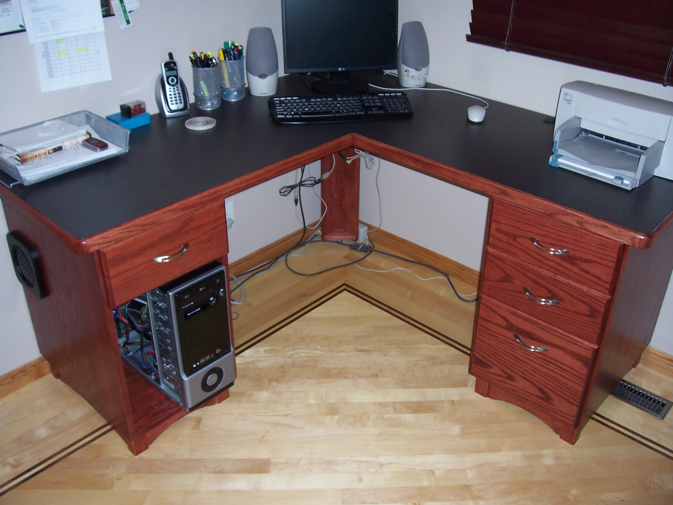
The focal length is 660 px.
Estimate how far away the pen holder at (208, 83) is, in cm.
218.0
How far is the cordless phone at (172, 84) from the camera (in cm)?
210.5
